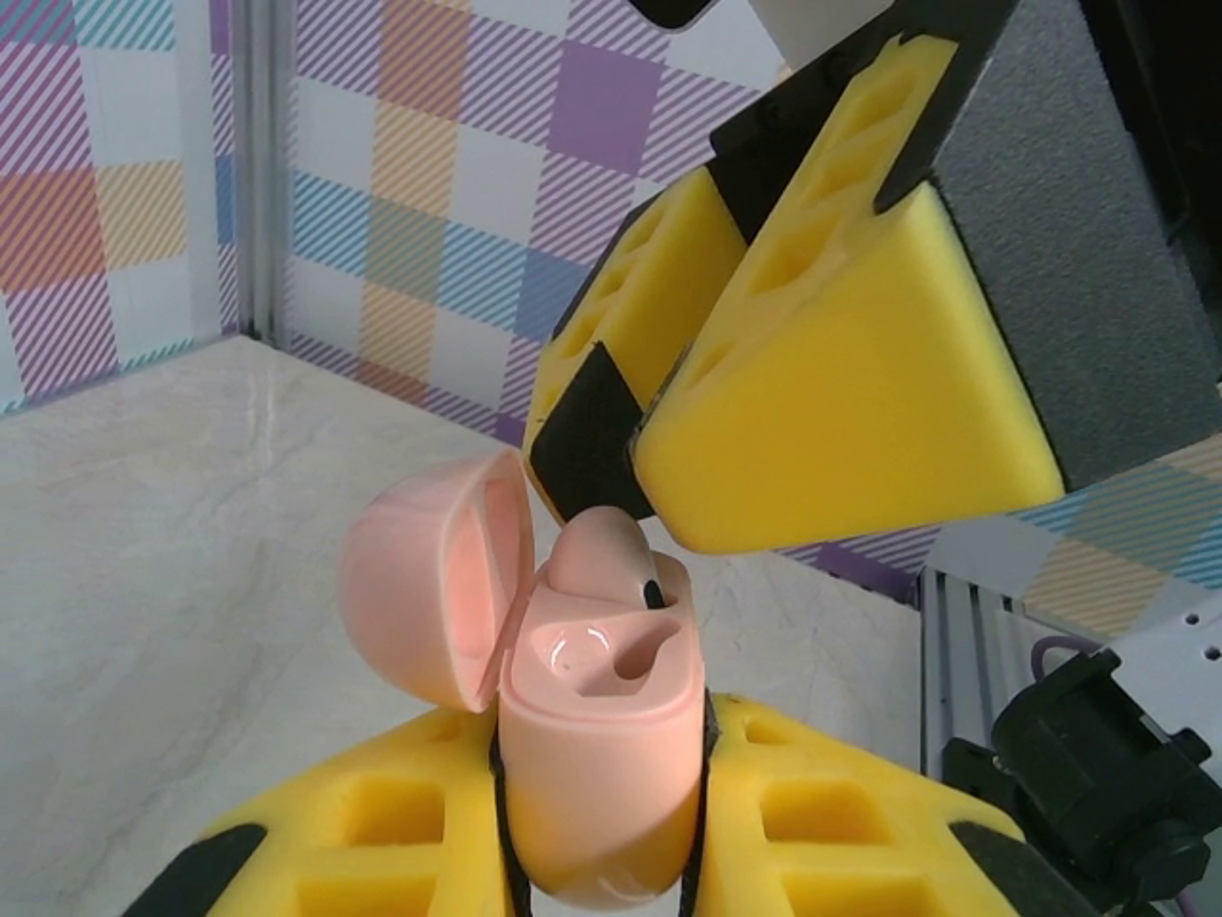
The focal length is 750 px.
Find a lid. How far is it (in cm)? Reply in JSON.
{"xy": [440, 554], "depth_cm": 6.5}
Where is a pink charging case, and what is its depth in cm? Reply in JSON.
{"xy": [587, 640], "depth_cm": 7.8}
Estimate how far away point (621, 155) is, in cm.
63.7
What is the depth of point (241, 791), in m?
0.366
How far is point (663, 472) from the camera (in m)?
0.079
